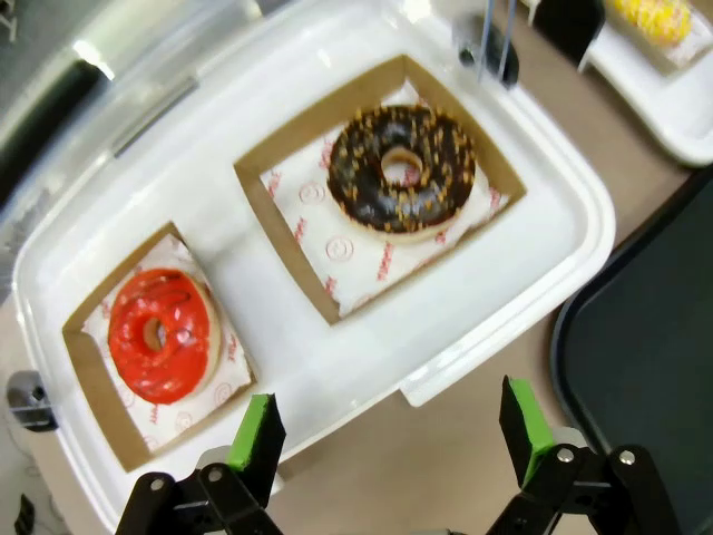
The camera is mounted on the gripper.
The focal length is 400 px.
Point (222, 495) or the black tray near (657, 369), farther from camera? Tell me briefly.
It would be the black tray near (657, 369).
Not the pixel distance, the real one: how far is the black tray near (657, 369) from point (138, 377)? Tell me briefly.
Around 36.1 cm.
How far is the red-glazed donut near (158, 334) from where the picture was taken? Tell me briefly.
The depth is 26.2 cm.
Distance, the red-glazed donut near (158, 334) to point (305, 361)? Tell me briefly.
Around 10.8 cm, point to point.
